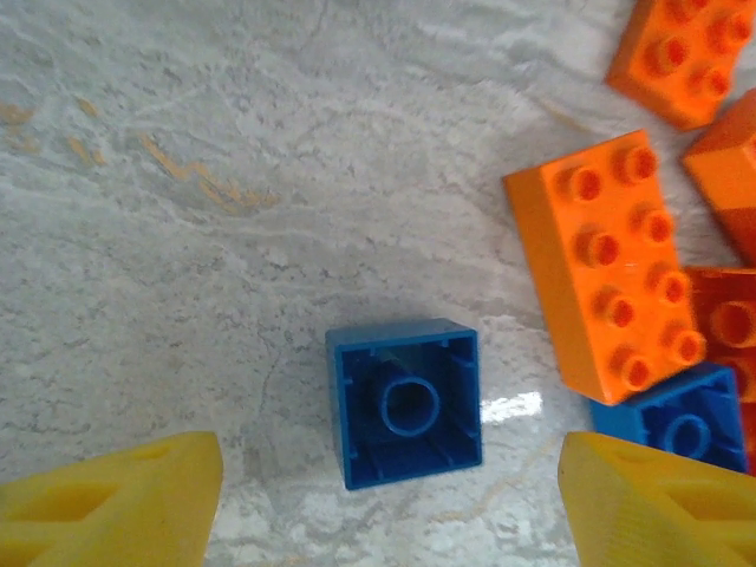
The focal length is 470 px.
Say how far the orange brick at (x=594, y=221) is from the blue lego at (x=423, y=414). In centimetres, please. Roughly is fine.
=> 6
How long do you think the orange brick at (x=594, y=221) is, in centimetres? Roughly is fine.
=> 6
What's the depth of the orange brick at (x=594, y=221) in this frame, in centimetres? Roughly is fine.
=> 11
